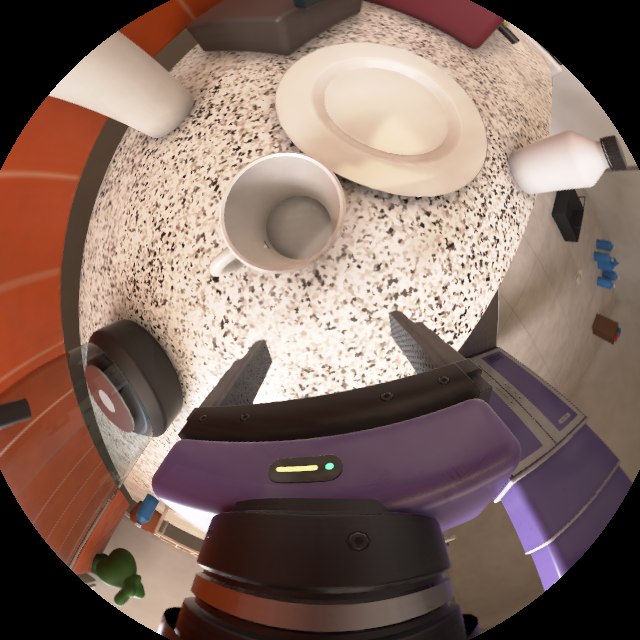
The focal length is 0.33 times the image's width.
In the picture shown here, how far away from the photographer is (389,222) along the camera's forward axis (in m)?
0.199

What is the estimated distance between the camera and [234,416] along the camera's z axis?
0.231 feet

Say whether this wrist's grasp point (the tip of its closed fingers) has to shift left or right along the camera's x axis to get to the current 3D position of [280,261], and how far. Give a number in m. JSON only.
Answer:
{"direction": "left", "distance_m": 0.039}

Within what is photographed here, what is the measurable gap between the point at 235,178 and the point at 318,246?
0.112m

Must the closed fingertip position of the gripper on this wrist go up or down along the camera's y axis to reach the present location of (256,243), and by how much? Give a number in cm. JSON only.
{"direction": "up", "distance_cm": 8.0}

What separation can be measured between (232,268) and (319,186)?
0.101 metres

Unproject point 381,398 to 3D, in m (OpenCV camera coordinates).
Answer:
(0.020, 0.025, 0.063)

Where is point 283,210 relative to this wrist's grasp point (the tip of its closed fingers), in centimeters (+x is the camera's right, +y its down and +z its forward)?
(-4.4, -12.7, 0.9)

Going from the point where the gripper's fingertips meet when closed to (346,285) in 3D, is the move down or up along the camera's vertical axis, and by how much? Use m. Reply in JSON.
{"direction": "up", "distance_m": 0.053}

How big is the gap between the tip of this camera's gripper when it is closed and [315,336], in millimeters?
56

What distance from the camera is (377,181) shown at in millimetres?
171

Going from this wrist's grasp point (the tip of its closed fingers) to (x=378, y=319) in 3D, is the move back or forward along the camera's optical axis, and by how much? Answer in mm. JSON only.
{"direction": "forward", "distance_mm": 46}

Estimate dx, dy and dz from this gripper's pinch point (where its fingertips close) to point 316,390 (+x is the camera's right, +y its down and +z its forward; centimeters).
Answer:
(-1.2, 7.4, 7.8)

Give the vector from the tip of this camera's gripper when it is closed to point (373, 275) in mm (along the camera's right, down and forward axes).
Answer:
(49, -63, 32)

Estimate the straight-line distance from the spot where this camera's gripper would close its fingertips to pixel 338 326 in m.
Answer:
0.053

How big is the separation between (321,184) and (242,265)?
0.103m

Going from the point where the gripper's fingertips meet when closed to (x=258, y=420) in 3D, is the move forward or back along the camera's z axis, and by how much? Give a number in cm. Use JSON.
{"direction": "back", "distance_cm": 11.8}

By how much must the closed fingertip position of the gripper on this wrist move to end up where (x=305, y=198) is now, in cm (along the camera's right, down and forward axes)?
(-2.2, -13.8, 0.4)

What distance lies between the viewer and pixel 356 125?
0.160 meters

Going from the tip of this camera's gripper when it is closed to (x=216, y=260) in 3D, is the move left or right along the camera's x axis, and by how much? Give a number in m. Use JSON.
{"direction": "left", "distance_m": 0.081}
